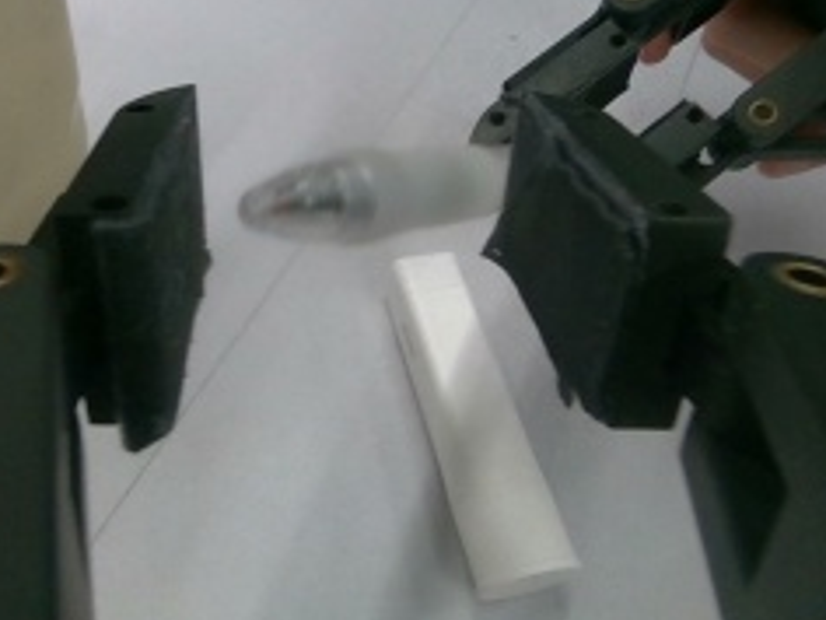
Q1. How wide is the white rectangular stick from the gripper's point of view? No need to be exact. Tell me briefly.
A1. The true width of the white rectangular stick is 2 centimetres.

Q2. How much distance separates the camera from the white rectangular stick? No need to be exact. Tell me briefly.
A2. The white rectangular stick has a depth from the camera of 17 centimetres.

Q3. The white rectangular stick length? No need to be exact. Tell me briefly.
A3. Tip to tip, the white rectangular stick measures about 9 centimetres.

